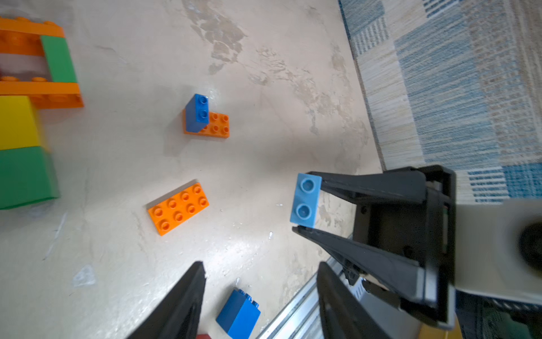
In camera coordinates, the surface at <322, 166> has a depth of 41.8 centimetres.
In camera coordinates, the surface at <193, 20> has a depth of 28.2 centimetres.
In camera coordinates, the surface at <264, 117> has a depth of 33.8 centimetres.
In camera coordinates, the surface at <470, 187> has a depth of 52.3 centimetres.
